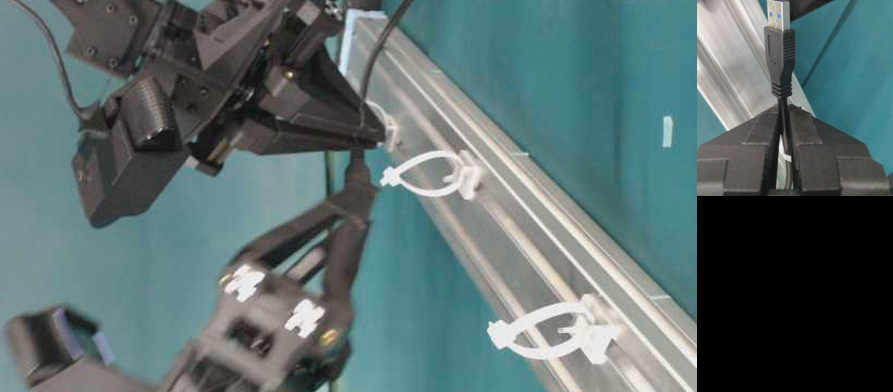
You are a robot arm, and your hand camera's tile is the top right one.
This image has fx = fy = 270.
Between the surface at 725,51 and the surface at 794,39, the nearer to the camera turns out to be the surface at 794,39.
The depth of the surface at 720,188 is 3.0 inches.
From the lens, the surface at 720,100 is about 7.0 inches away.
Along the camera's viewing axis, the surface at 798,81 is 8.5 inches out.
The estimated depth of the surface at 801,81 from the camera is 8.6 inches.
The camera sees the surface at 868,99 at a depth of 9.7 inches.
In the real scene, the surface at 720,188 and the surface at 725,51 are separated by 4.4 inches, point to point.
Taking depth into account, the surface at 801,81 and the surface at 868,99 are 2.8 inches apart.
